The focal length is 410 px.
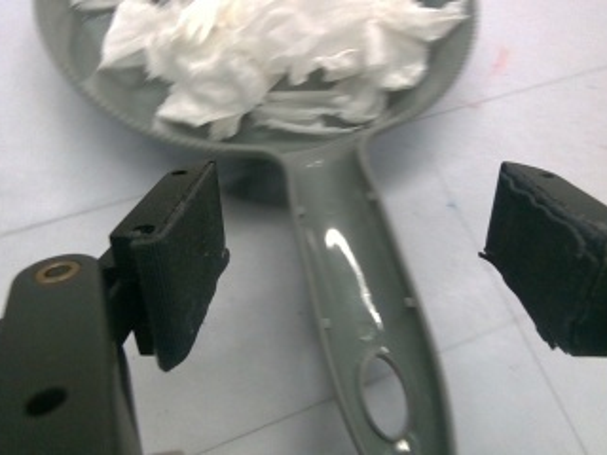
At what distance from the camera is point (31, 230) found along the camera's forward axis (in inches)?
6.12

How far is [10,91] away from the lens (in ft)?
0.58

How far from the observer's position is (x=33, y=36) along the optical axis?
0.618 ft

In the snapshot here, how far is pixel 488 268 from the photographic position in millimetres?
151

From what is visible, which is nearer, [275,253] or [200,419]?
[200,419]

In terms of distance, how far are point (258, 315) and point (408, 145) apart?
9.3 cm

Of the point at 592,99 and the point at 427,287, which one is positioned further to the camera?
the point at 592,99

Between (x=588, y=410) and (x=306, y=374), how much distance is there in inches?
3.81

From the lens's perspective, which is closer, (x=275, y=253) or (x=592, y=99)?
(x=275, y=253)

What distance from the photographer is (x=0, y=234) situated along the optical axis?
0.15m

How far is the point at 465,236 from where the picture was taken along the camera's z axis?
0.16m

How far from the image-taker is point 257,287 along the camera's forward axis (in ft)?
0.49

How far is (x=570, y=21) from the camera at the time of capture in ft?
0.66

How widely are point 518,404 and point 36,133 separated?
0.676 ft

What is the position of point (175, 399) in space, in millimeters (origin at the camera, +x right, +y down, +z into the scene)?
(-41, 55, 134)

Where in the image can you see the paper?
(279, 57)

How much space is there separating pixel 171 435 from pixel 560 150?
0.19m

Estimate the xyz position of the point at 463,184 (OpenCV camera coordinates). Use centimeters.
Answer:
(6.6, -1.8, 16.4)
